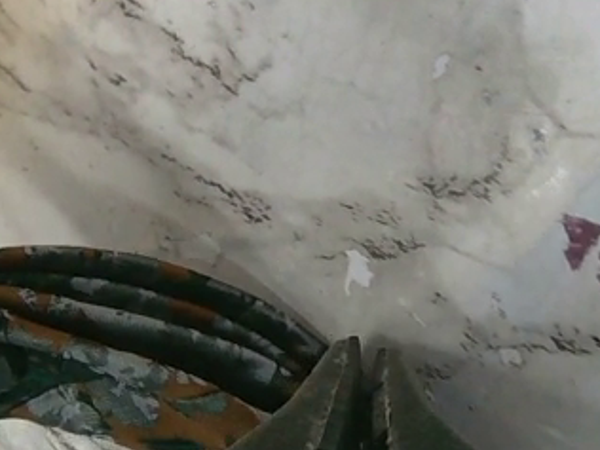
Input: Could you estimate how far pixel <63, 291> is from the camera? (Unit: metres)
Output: 0.145 m or so.
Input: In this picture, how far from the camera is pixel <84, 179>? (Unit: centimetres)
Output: Roughly 19.1 cm.
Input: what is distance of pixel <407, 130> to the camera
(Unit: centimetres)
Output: Somewhere near 13.8 cm.
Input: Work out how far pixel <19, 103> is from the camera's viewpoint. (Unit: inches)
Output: 7.8 in.
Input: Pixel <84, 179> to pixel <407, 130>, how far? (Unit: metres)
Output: 0.090 m
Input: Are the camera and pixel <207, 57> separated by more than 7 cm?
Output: yes
